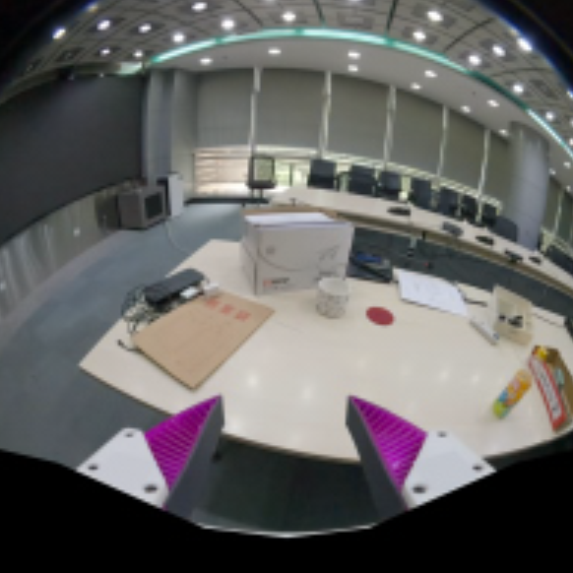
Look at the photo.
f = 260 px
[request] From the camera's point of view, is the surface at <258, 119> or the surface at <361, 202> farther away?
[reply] surface at <258, 119>
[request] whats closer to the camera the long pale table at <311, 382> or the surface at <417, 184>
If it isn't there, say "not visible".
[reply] long pale table at <311, 382>
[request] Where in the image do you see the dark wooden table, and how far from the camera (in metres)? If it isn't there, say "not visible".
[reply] not visible
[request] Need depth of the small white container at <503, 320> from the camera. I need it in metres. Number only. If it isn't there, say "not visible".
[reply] 0.67
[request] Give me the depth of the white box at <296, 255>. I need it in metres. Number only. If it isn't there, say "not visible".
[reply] 0.77
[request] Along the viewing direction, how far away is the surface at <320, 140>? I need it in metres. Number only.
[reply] 4.66
